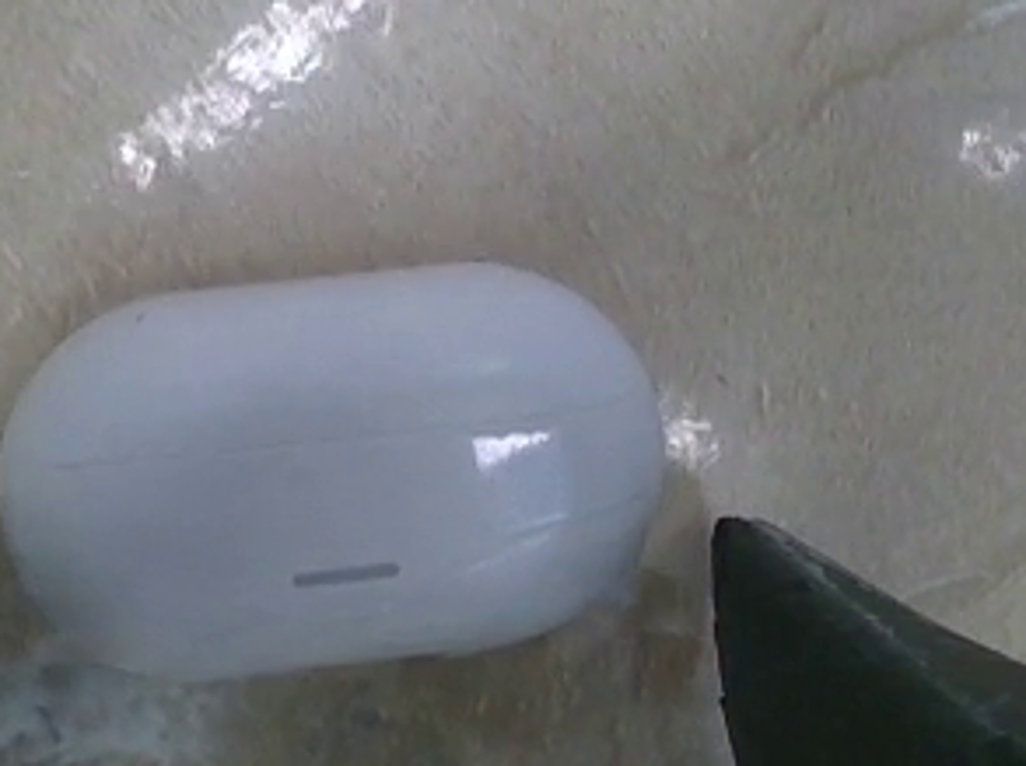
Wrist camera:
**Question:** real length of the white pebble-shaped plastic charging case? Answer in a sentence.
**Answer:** Measured along its longest side, the white pebble-shaped plastic charging case is about 0.065 metres.

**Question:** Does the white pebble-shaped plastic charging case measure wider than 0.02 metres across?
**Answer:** yes

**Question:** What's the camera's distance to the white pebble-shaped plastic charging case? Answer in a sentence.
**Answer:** The depth of the white pebble-shaped plastic charging case is 0.130 metres.

